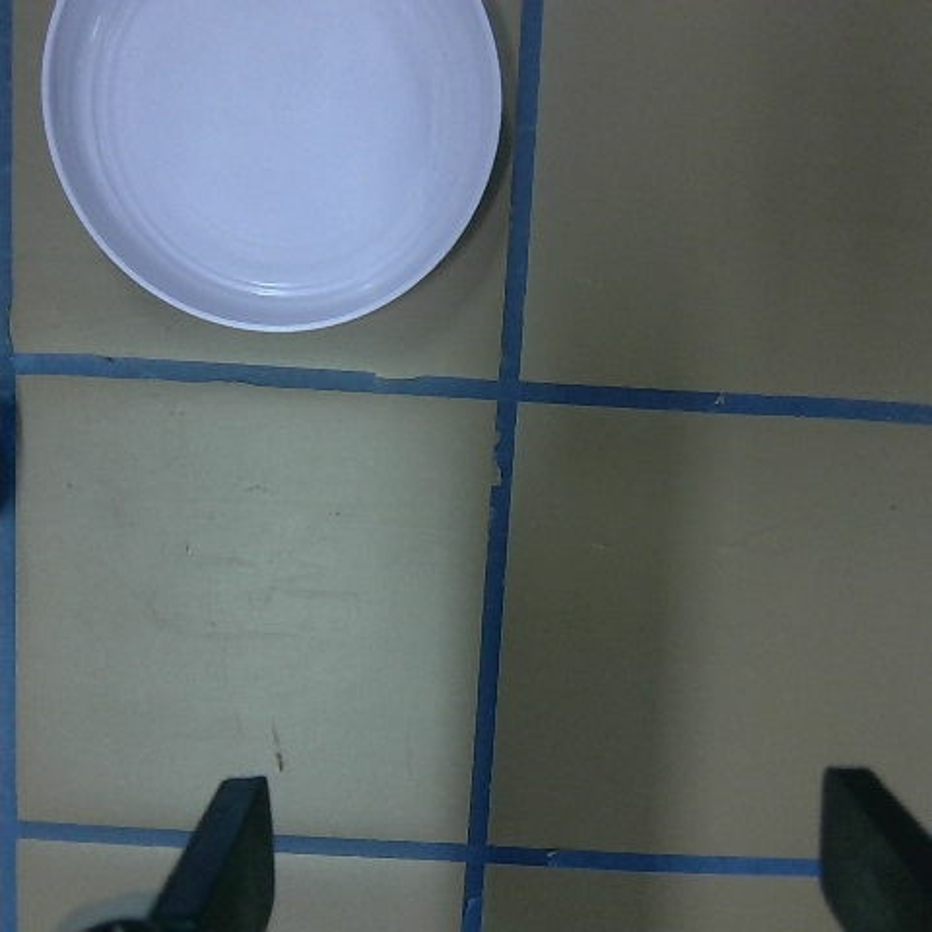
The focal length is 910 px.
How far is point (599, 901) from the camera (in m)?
0.487
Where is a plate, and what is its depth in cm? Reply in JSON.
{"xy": [278, 160], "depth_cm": 41.8}
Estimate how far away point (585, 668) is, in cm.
46.7
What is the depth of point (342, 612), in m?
0.460
